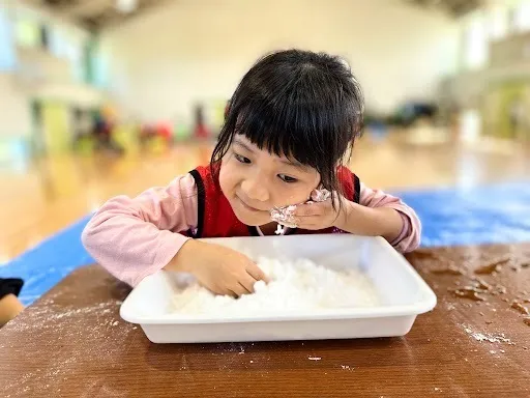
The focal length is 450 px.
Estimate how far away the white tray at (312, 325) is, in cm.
41.8
